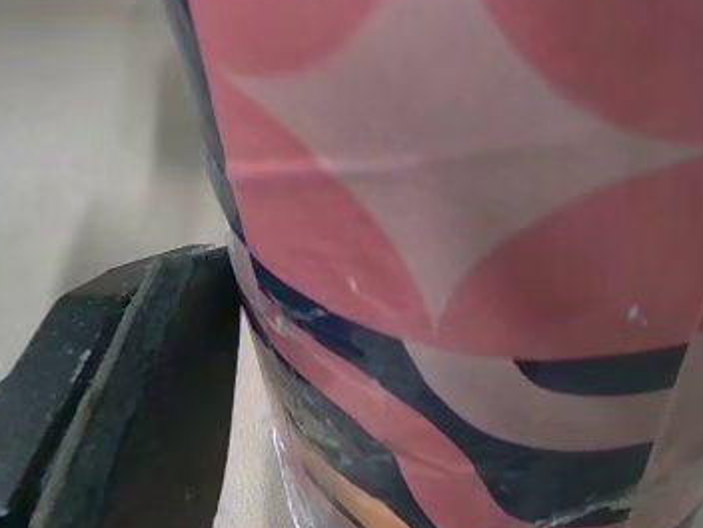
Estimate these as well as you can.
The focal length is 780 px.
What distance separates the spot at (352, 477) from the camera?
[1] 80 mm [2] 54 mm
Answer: [1] 80 mm
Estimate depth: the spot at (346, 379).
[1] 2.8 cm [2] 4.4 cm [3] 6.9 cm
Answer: [3] 6.9 cm
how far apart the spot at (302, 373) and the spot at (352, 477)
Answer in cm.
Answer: 1.4 cm.
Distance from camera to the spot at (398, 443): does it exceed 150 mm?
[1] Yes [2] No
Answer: [2] No
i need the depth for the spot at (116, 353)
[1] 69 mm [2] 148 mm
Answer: [1] 69 mm
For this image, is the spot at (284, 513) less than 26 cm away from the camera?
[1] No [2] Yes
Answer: [2] Yes
